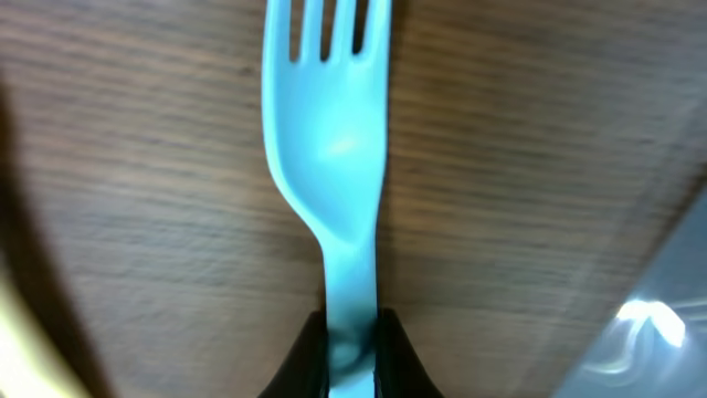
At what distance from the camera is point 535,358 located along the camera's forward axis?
0.362 ft

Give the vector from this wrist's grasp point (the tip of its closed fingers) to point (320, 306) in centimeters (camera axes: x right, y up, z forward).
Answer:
(-0.8, 0.4, 0.3)

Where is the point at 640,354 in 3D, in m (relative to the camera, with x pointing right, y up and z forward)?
(0.089, -0.048, 0.111)

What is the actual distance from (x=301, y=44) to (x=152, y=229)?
0.056 meters

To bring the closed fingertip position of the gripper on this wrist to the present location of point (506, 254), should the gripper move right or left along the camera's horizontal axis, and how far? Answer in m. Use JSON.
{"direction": "right", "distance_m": 0.040}

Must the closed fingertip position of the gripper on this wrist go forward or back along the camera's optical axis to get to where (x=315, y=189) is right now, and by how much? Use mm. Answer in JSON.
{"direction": "back", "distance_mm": 17}

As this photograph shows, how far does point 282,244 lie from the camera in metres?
0.089

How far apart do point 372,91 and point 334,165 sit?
0.056 ft

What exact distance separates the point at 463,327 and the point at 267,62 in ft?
0.285

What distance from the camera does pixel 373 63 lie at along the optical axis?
2.69 inches

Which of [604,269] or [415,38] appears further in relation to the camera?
[604,269]

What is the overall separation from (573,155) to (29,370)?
5.75 inches

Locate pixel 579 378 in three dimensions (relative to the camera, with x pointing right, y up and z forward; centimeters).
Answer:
(7.3, -5.8, 11.5)

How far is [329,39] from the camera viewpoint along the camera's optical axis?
0.068m

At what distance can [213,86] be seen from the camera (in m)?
0.071

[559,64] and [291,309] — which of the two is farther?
[291,309]

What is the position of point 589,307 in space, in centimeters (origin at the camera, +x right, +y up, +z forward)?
(6.7, -3.1, 10.1)

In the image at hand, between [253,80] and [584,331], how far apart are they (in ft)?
0.373

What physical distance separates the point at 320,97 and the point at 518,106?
4.1 cm

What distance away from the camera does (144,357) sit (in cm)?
10.6

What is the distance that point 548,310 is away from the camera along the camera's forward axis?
101 mm

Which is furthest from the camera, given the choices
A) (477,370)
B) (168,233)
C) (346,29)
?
(477,370)

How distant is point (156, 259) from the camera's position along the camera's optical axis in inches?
3.54

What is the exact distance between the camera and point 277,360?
10.8 centimetres

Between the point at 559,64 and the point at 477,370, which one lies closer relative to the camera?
the point at 559,64

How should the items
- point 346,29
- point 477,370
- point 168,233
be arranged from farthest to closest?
point 477,370, point 168,233, point 346,29

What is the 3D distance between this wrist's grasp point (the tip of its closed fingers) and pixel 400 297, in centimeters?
1.5
